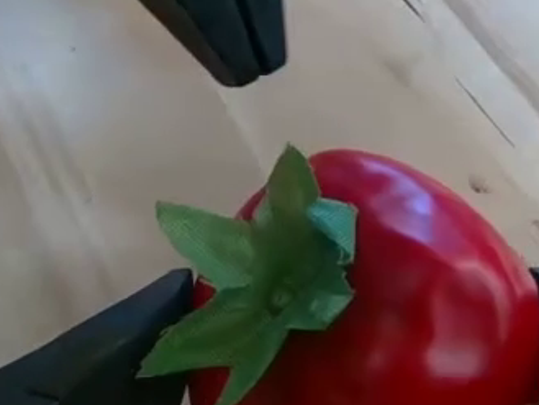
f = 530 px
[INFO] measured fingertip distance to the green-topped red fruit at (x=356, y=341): 3.5 cm
